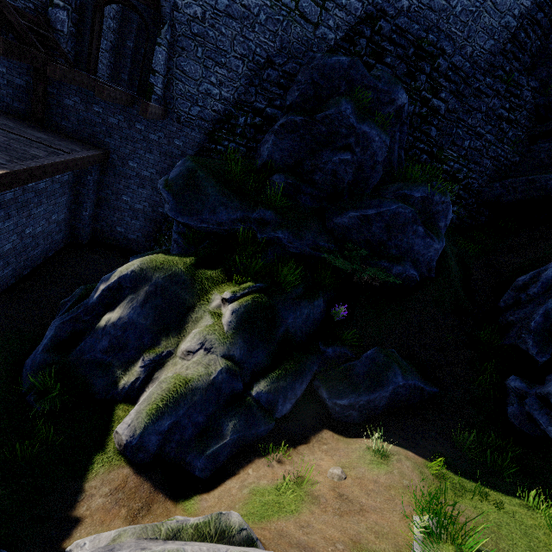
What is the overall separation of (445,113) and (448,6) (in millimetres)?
3765

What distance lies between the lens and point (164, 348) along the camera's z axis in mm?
6344

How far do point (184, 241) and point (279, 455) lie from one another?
619cm

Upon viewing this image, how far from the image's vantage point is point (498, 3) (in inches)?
440

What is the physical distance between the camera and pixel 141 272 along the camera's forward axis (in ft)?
21.2

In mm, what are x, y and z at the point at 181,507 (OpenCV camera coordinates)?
(-1746, 4281, 5102)

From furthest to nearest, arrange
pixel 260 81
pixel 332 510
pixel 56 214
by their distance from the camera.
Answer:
pixel 260 81
pixel 56 214
pixel 332 510

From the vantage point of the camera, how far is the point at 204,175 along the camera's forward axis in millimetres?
8508

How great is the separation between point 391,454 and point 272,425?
8.56ft

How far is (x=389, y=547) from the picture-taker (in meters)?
3.71

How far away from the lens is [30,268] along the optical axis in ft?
30.5

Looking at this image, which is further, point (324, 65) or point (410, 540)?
point (324, 65)

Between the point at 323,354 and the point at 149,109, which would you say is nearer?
the point at 323,354

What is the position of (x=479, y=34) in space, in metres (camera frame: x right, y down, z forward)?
(8.55, -10.10, 11.56)

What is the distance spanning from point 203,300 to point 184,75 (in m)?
9.21

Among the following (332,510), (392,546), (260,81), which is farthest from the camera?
(260,81)

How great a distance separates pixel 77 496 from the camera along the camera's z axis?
177 inches

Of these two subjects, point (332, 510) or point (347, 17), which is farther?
point (347, 17)

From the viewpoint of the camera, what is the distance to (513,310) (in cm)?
1005

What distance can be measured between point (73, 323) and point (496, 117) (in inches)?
717

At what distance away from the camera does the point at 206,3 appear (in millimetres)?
9703

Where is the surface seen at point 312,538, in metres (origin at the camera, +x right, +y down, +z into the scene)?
(0.50, 3.59, 3.77)

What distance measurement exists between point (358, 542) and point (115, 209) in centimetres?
1351
